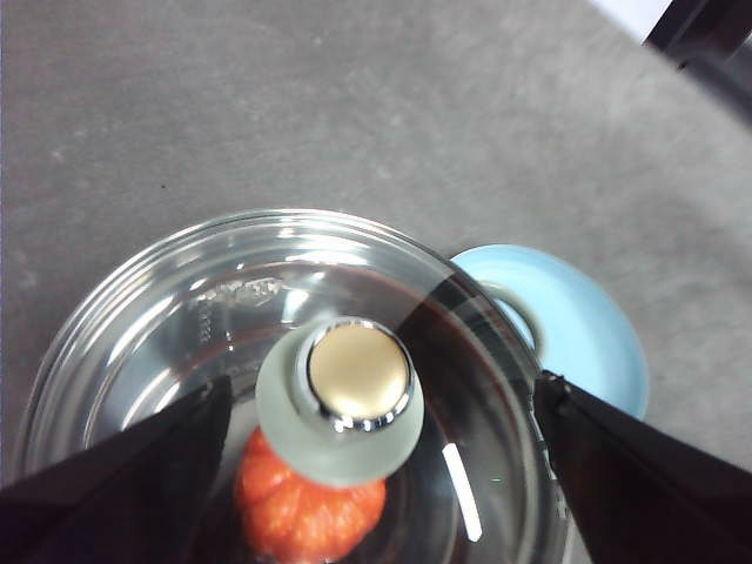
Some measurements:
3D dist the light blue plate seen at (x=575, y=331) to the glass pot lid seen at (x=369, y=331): 35 cm.
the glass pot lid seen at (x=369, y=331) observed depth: 21 cm.
